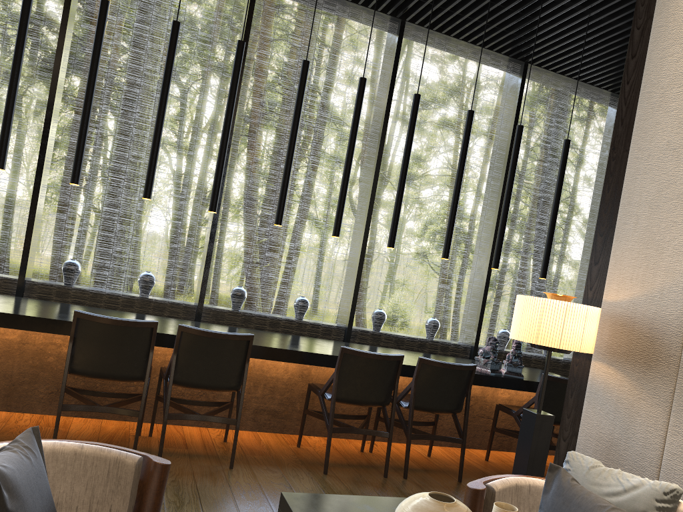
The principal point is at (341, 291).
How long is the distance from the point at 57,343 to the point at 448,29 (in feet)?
15.3

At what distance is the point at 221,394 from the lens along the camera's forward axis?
14.4ft

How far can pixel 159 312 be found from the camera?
543 centimetres

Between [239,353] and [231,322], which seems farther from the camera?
[231,322]

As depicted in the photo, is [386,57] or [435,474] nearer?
[435,474]

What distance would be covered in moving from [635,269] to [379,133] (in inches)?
147

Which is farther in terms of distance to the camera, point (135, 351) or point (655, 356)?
point (135, 351)

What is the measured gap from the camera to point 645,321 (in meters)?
2.59

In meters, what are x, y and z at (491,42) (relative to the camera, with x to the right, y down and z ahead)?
(1.55, -2.57, 6.10)

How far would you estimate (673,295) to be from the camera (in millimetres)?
2483

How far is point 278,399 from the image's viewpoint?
4.54 m

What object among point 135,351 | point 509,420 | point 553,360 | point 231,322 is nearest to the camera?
point 135,351

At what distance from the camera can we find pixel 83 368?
3.40m

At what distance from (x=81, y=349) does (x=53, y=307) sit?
106cm

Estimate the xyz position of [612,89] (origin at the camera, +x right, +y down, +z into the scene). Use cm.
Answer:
(308, -230, 671)

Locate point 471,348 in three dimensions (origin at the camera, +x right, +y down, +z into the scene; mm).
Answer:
(1432, 634, 6518)

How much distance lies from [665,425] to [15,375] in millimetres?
3820

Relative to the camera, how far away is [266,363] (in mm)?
4493

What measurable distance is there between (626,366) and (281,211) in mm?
2678

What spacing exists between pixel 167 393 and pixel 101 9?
261 cm

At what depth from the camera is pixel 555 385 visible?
4.42 m

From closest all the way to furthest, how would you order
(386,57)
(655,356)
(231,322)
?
(655,356) < (231,322) < (386,57)

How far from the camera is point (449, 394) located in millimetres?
4174
